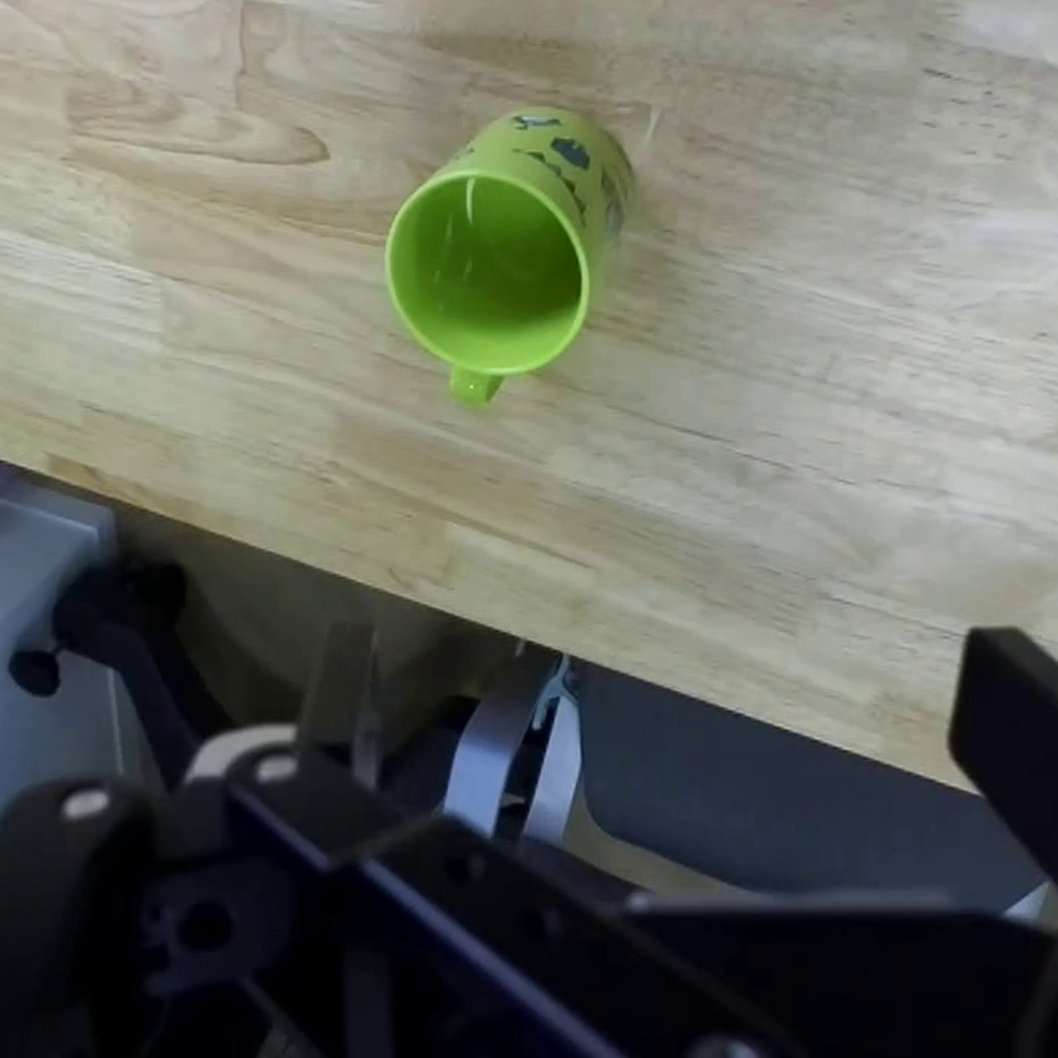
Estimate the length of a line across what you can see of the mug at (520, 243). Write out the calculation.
Real size ≈ 12.5 cm
Opposite edges: (414, 338), (625, 150)
Apparent size = √((625 − 414)² + (338 − 150)²) = 283 px
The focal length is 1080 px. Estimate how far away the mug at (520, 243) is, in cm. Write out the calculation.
Distance from the camera = focal length × real size ÷ apparent size = 1080 × 12.5 ÷ 283 = 47.7 cm
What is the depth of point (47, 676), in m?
1.60
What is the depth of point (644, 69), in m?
0.45
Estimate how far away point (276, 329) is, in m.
0.59
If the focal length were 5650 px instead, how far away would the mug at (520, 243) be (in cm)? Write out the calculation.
Distance from the camera = focal length × real size ÷ apparent size = 5650 × 12.5 ÷ 283 = 249.6 cm
